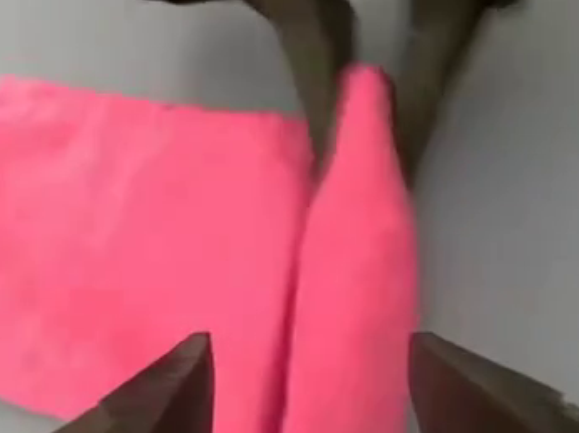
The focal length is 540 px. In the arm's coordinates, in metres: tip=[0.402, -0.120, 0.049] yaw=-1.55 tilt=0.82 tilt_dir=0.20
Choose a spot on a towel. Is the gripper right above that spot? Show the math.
Towel: at (94, 228)
Where the gripper would land: (329, 414)
Offset right in the image ≈ -0.082 m
Offset up in the image ≈ 0.072 m
Image right, in the arm's axes = (cos(yaw), sin(yaw)) = (cos(-1.55), sin(-1.55)) = (0.021, -1.000)
Image up, in the arm's axes = (-sin(yaw), cos(yaw)) = (1.000, 0.021)
Move = offset right × image right + offset up × image up = -0.082 × (0.021, -1.000) + 0.072 × (1.000, 0.021) = (0.070, 0.084) m
New position = tip + move = (0.402, -0.120) + (0.070, 0.084) = (0.472, -0.036) m
Length of the move = √(0.070² + 0.084²) = 0.109 m
Lined up (within 0.02 m)? 0.109 ≥ 0.02, so no
